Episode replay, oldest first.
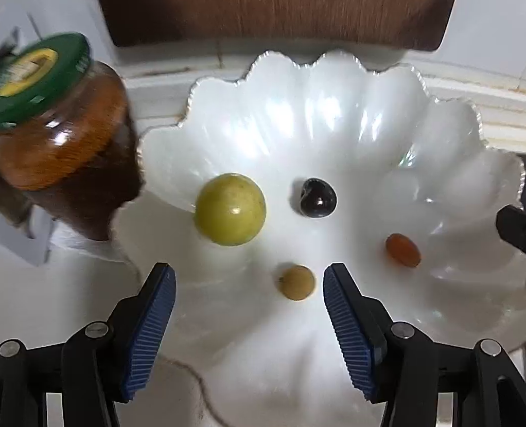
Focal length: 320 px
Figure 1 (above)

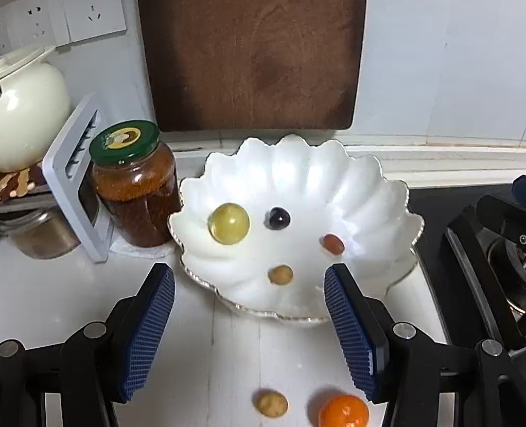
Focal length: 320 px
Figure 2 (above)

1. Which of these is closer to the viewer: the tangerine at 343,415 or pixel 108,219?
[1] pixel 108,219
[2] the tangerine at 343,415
[2] the tangerine at 343,415
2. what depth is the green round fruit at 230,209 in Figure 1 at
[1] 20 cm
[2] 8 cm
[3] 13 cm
[1] 20 cm
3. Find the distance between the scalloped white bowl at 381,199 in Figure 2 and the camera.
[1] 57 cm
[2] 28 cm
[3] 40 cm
[3] 40 cm
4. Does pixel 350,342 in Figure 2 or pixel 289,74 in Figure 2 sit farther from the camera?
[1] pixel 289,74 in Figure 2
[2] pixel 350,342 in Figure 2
[1] pixel 289,74 in Figure 2
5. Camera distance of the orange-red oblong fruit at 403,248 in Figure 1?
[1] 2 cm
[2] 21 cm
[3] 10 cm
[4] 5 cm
[2] 21 cm
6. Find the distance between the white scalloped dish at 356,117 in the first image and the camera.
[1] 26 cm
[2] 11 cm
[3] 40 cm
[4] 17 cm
[1] 26 cm
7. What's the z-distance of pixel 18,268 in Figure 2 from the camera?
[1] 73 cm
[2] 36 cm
[2] 36 cm
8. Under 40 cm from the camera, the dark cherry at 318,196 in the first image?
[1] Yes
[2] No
[1] Yes
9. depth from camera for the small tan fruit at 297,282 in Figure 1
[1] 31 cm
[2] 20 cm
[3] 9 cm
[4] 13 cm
[2] 20 cm
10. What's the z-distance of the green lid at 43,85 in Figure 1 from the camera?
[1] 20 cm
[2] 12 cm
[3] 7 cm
[2] 12 cm
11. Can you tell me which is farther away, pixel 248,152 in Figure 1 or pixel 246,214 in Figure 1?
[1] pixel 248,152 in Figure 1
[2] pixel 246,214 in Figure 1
[1] pixel 248,152 in Figure 1
